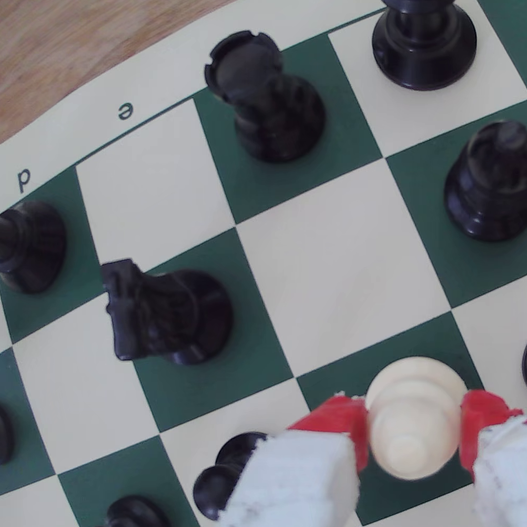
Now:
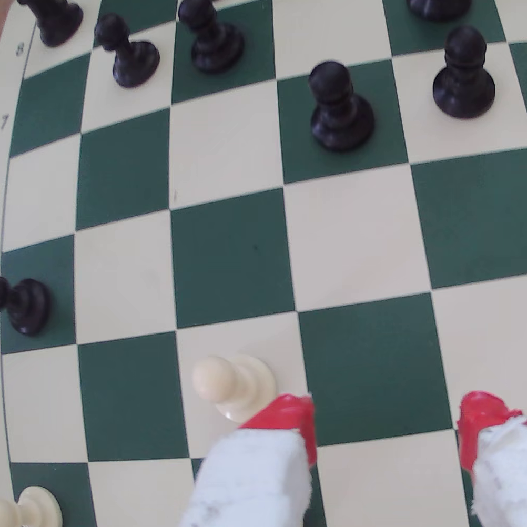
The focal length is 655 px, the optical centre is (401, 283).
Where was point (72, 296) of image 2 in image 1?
out of view
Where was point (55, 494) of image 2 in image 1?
out of view
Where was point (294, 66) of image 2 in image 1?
[62, 452]
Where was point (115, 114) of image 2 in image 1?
out of view
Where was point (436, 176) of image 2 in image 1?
out of view
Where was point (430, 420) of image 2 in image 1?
out of view
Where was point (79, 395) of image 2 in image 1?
out of view
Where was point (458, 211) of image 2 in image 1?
out of view
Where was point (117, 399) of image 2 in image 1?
out of view
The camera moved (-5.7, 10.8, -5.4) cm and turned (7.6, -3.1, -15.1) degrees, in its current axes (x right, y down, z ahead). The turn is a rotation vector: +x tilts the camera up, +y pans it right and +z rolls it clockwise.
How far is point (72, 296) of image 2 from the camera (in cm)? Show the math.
Same point in image 1: out of view, so can't triangulate
Depth by eye ≈ 18.2 cm
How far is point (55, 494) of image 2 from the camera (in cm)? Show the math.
Same point in image 1: out of view, so can't triangulate
Depth by eye ≈ 16.6 cm
